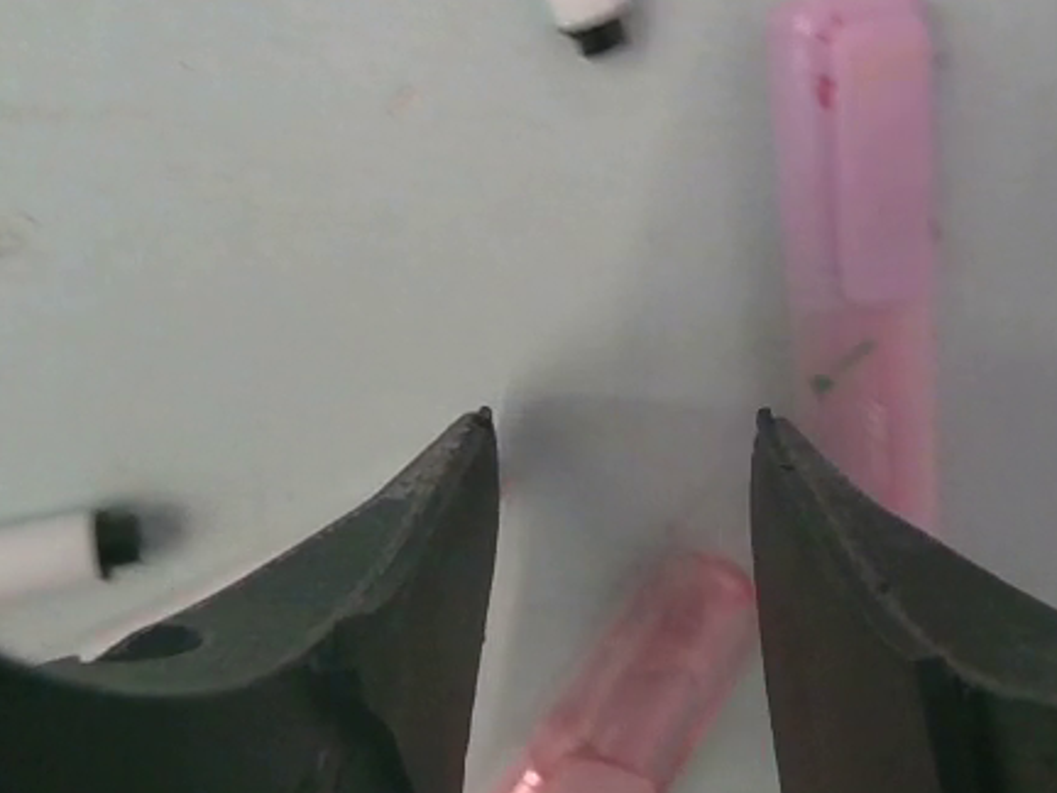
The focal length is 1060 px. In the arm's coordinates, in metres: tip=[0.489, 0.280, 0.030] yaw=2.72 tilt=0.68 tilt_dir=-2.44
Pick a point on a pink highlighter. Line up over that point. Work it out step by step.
Pink highlighter: at (850, 45)
Going straight down, the gripper lands at: (590, 400)
Error right in the picture ≈ 0.031 m
Error up in the picture ≈ 0.053 m
Picture right, in the arm's axes = (cos(yaw), sin(yaw)) = (cos(2.72), sin(2.72)) = (-0.912, 0.409)
Picture up, in the arm's axes = (-sin(yaw), cos(yaw)) = (-0.409, -0.912)
Move = error right × picture right + error up × picture up = 0.031 × (-0.912, 0.409) + 0.053 × (-0.409, -0.912) = (-0.050, -0.036) m
Target = tip + move = (0.489, 0.280) + (-0.050, -0.036) = (0.439, 0.244) m
Distance to move = √((-0.050)² + (-0.036)²) = 0.062 m
Lined up before moving (within 0.02 m)? 0.062 ≥ 0.02, so no
